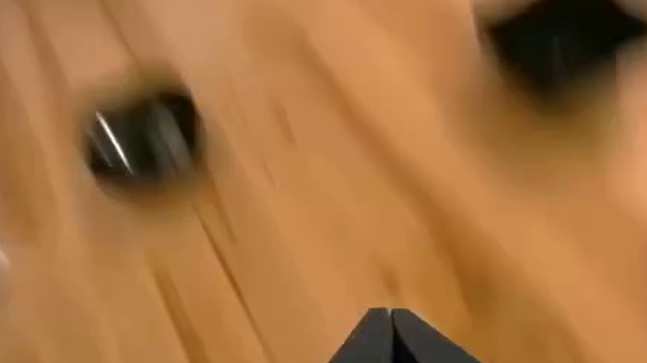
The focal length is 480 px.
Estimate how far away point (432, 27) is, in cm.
33.6
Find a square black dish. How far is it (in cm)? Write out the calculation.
Location: (557, 42)
Edges: (505, 67), (627, 12)
Span in pixels = sqrt((627 - 505)^2 + (67 - 12)^2) = 134 px
Physical span ≈ 7.9 cm
Distance from the camera = focal length * physical span / span in pixels = 480 * 7.9 / 134 = 28.3 cm
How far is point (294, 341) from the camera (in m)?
0.277
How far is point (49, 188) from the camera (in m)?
0.354
